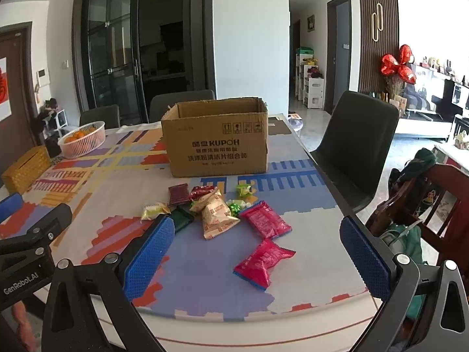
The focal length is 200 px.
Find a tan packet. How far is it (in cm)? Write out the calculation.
Location: (216, 217)
Opposite edges: (205, 205), (224, 232)
Size in the image = √((224 - 205)² + (232 - 205)²) = 33 px
True size ≈ 5.5 cm
Depth = focal length × true size / size in the image = 200 × 5.5 / 33 = 33.3 cm
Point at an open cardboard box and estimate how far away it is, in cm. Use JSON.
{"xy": [216, 140], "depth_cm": 42.4}
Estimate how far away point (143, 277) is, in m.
0.064
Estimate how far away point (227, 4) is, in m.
1.231
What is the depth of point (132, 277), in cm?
5.6
